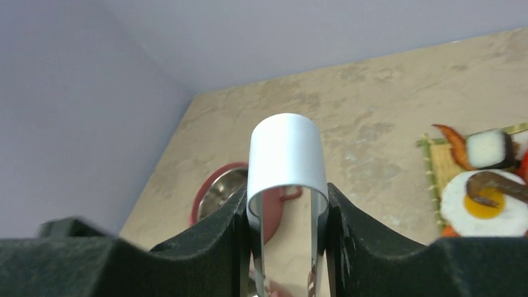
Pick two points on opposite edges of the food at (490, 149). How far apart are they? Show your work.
Actual size ≈ 4.3 cm
Edge pixels: (488, 131), (492, 168)
Size in pixels = sqrt((492 - 488)^2 + (168 - 131)^2) = 37 px
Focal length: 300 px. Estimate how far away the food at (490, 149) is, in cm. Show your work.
Depth = focal length * actual size / size in pixels = 300 * 4.3 / 37 = 34.9 cm
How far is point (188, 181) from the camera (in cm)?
68.3
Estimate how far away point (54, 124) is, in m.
0.624
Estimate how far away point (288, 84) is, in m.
0.710
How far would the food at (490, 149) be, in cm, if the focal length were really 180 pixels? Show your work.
Depth = focal length * actual size / size in pixels = 180 * 4.3 / 37 = 20.9 cm
